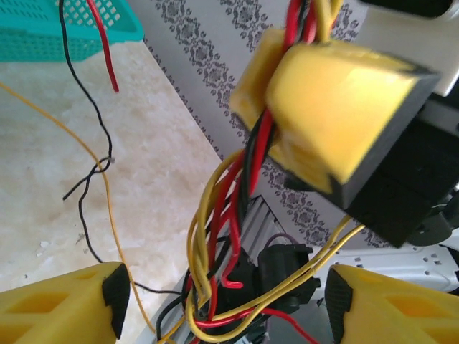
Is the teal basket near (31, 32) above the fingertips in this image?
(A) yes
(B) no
A
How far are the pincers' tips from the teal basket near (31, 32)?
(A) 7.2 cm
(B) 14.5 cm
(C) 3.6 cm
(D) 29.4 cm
D
